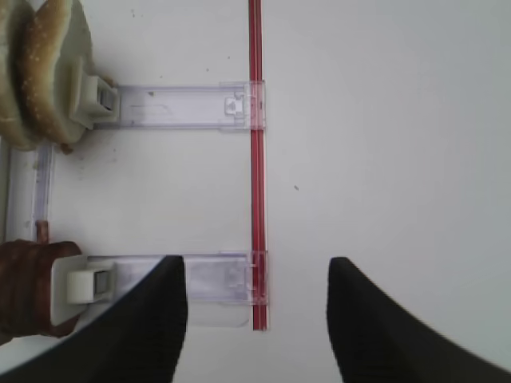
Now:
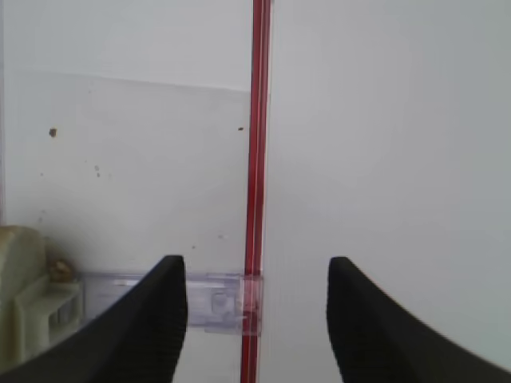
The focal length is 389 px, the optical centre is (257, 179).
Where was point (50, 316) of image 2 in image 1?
[97, 82]
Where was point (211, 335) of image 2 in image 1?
[224, 138]
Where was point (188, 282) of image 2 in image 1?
[204, 94]
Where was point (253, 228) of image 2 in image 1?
[255, 50]
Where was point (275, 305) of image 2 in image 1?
[275, 111]
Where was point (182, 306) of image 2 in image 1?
on the gripper
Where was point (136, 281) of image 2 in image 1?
[161, 95]
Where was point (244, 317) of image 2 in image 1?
[251, 121]
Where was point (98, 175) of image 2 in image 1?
[133, 14]
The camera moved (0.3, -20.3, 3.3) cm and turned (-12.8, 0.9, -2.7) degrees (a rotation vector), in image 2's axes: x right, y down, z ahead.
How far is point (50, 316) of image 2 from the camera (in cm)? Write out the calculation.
In image 1: (97, 82)
Lens distortion: small
Without the rotation = (97, 82) rotated by (12.8, -0.9, 2.7) degrees = (82, -27)
Parallax in y = -27 − 316 = -343 px
Pixels from centre = -27 − 179 = -206 px
Depth = (focal length × move down − pixels from centre × move ahead) / parallax = (389 × (-20.3) − (-206) × 3.3) / (-343) = (-7896.7 − (-679.8)) / (-343) = -7216.9 / (-343) = 21.0 cm
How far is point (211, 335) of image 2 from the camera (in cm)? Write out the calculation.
In image 1: (224, 138)
Lens distortion: small
Without the rotation = (224, 138) rotated by (12.8, -0.9, 2.7) degrees = (220, 45)
Parallax in y = 45 − 335 = -290 px
Pixels from centre = 45 − 179 = -134 px
Depth = (focal length × move down − pixels from centre × move ahead) / parallax = (389 × (-20.3) − (-134) × 3.3) / (-290) = (-7896.7 − (-442.2)) / (-290) = -7454.5 / (-290) = 25.7 cm
